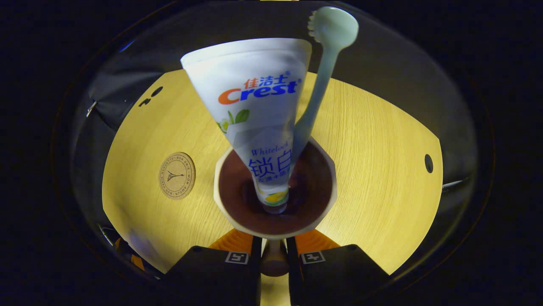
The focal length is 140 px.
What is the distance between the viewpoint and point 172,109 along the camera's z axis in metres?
0.25

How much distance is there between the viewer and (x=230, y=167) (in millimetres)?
87

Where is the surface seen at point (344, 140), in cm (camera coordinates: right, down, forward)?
(12.0, -3.1, 20.2)

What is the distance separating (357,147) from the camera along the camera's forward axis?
196mm

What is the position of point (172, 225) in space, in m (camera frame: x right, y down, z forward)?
(-0.181, 0.140, 0.166)

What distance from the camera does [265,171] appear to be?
0.223 ft

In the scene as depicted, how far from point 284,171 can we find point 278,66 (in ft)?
0.19

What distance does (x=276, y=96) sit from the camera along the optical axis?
0.152 feet

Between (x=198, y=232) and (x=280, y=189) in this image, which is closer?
(x=280, y=189)

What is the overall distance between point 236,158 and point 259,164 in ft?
0.10

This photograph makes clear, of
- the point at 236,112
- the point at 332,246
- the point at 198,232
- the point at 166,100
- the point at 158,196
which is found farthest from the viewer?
the point at 166,100

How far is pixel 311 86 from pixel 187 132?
0.897 ft

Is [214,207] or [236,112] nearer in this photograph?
[236,112]

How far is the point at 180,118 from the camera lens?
9.34 inches

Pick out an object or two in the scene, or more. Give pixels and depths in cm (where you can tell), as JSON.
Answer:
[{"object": "coaster", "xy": [177, 175], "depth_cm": 19.7}, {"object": "toothbrush", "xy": [316, 97]}, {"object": "cup", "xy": [275, 193], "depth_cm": 8.7}]

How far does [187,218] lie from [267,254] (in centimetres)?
17.4

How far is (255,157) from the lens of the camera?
0.06 metres

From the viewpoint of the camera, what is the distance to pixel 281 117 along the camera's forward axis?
2.08 inches
